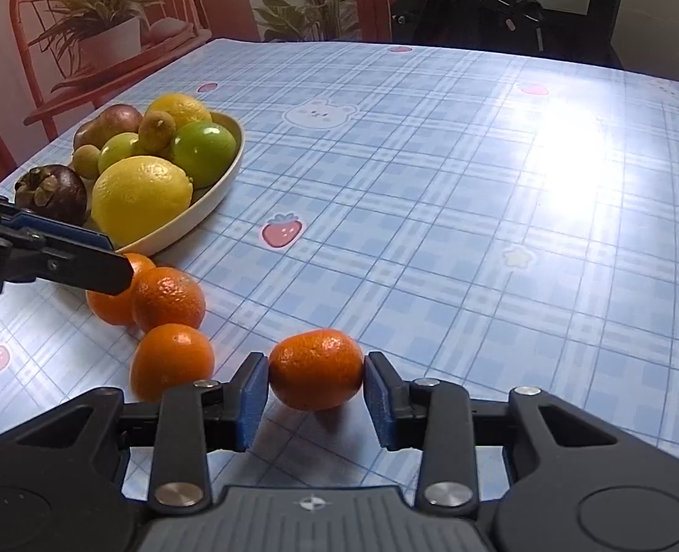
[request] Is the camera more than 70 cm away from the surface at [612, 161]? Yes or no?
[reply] No
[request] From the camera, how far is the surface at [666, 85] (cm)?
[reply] 34.0 cm
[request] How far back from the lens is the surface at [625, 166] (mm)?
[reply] 265 mm
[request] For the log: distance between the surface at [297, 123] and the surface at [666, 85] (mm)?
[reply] 364 mm
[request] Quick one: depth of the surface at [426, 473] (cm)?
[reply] 6.6 cm
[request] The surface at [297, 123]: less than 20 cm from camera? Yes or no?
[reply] No
